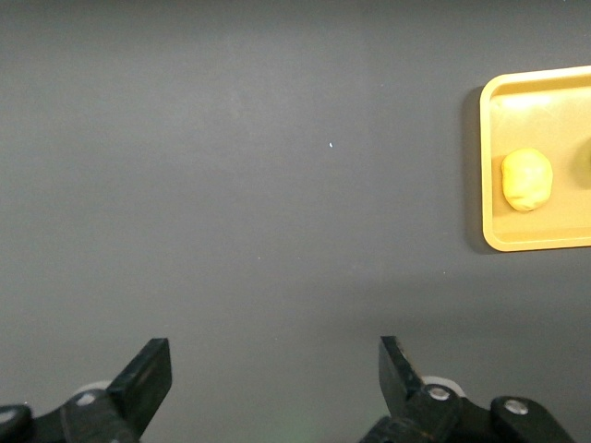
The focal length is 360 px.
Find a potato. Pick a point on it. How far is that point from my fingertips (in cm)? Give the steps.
Where the fingertips would meet: pixel (275, 360), depth ~ 16.4 cm
Potato: pixel (526, 180), depth ~ 50.9 cm
Ahead = object depth - fingertip depth = 50.9 - 16.4 = 34.5 cm
Right of the fingertips ~ 33.8 cm
Down from the fingertips ~ -12.7 cm
Straight-line distance = sqrt(ahead**2 + right**2 + down**2) = sqrt(34.5**2 + 33.8**2 + (-12.7)**2) = 49.9 cm
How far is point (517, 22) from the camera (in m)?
0.535
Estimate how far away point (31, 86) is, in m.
0.594
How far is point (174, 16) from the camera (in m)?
0.566
